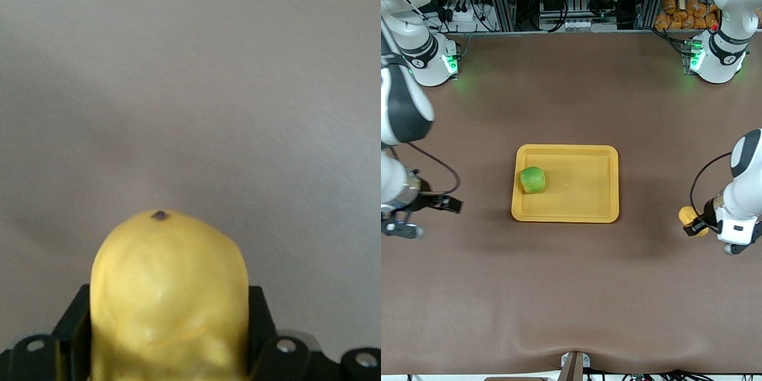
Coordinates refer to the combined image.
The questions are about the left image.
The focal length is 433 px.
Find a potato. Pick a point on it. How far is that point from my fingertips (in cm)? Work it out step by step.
Where the fingertips would meet: pixel (172, 326), depth ≈ 16.4 cm
Potato: pixel (163, 314), depth ≈ 11.4 cm
Forward = object depth - fingertip depth = 11.4 - 16.4 = -5.0 cm
Right of the fingertips ≈ 0.1 cm
Down from the fingertips ≈ -2.2 cm
Straight-line distance = √(forward² + right² + down²) = √((-5.0)² + 0.1² + (-2.2)²) = 5.5 cm
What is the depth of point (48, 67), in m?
0.232
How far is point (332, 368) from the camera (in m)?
0.113
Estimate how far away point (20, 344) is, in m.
0.114
